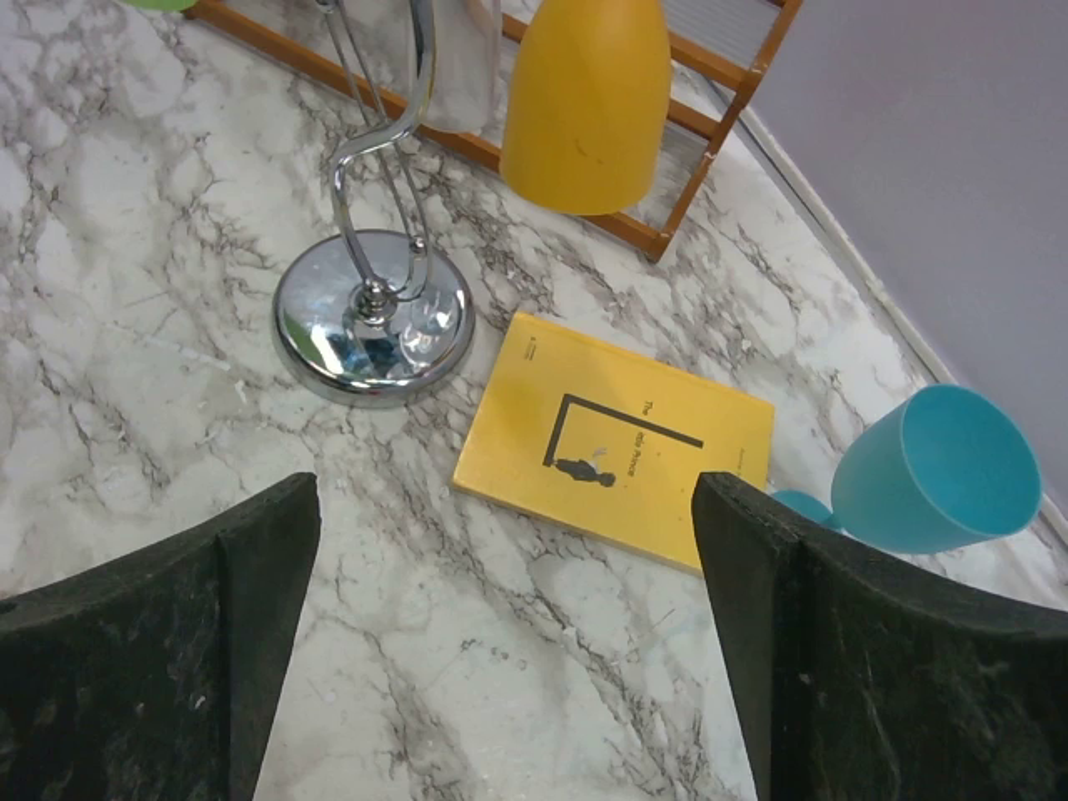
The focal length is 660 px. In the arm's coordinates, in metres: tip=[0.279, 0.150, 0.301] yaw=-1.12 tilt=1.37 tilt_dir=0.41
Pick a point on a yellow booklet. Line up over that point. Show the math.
Yellow booklet: pixel (594, 438)
Where the gripper would land: (425, 651)
Offset right in the image ≈ 0.108 m
Offset up in the image ≈ 0.143 m
Image right, in the arm's axes = (cos(yaw), sin(yaw)) = (cos(-1.12), sin(-1.12)) = (0.436, -0.900)
Image up, in the arm's axes = (-sin(yaw), cos(yaw)) = (0.900, 0.436)
Move = offset right × image right + offset up × image up = 0.108 × (0.436, -0.900) + 0.143 × (0.900, 0.436) = (0.176, -0.035) m
Target = tip + move = (0.279, 0.150) + (0.176, -0.035) = (0.455, 0.115) m
Length of the move = √(0.176² + (-0.035)²) = 0.179 m
Lined up to begin with (within 0.02 m)? 0.179 ≥ 0.02, so no
